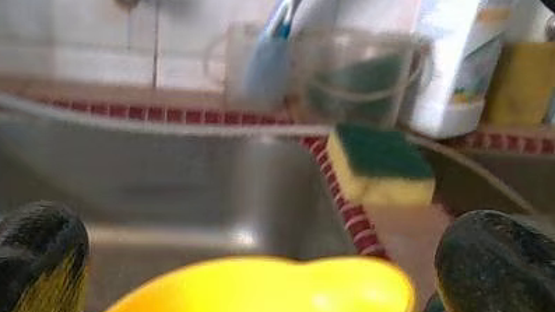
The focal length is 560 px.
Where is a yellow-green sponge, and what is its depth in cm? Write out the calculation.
Pixel: (379, 169)
Opposite edges: (333, 165), (428, 165)
Size in the image = 428 - 333 = 95 px
Actual size ≈ 7.5 cm
Distance from the camera = focal length × actual size / size in the image = 560 × 7.5 / 95 = 44.2 cm
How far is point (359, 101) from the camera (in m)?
0.51
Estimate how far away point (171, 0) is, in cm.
57.9
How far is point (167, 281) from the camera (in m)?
0.23
